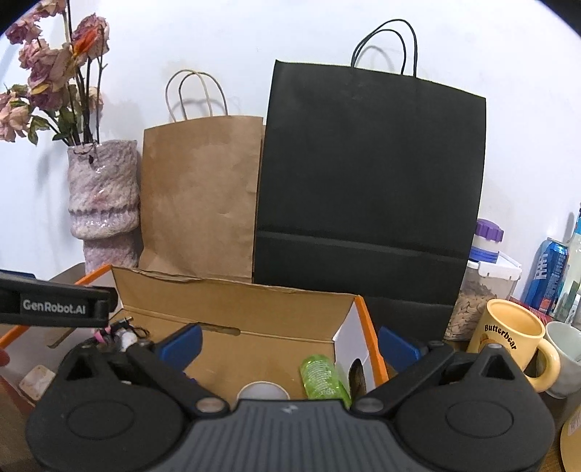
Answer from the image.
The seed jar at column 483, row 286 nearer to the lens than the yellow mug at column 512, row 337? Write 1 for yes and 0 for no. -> 0
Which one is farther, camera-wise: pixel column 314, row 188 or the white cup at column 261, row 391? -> pixel column 314, row 188
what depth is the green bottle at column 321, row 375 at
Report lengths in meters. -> 0.22
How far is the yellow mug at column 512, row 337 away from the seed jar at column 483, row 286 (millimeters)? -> 86
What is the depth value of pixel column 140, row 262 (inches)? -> 16
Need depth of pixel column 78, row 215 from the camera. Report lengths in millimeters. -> 314
